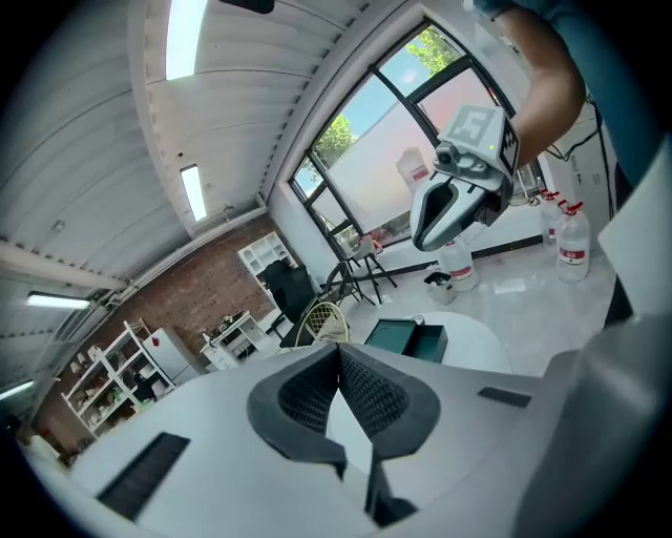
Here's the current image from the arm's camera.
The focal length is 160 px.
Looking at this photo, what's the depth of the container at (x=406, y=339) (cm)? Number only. 50.1
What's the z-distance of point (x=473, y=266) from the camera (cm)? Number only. 155.2
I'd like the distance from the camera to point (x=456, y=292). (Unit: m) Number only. 1.705
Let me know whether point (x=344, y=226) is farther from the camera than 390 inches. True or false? false
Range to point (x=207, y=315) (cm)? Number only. 358.2
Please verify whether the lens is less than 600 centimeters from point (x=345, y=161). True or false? true
